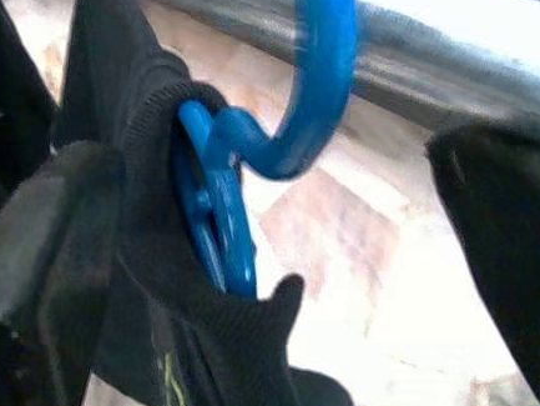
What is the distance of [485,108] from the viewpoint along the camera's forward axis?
0.079 meters

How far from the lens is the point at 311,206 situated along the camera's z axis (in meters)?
1.085

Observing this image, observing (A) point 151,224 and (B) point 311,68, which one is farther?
(A) point 151,224

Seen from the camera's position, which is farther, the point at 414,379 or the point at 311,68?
the point at 414,379

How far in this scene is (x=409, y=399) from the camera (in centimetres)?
90.6

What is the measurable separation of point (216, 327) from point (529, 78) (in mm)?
75

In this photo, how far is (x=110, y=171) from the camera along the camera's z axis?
0.085 meters

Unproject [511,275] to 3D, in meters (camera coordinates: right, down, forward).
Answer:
(0.038, 0.011, 0.083)

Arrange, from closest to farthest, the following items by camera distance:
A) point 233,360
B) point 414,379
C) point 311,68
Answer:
point 311,68 < point 233,360 < point 414,379

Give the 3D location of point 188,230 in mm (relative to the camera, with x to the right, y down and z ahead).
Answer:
(-20, 7, 123)

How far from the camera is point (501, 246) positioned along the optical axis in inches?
3.35

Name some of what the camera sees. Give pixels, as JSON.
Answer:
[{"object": "blue hanger", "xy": [312, 26]}]

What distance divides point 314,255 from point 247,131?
3.104ft

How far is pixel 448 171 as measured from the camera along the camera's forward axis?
96mm

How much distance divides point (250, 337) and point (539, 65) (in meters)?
0.074

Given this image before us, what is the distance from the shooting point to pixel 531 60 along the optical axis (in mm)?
74

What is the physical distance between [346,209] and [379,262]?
133mm

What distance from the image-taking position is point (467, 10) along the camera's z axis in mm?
74
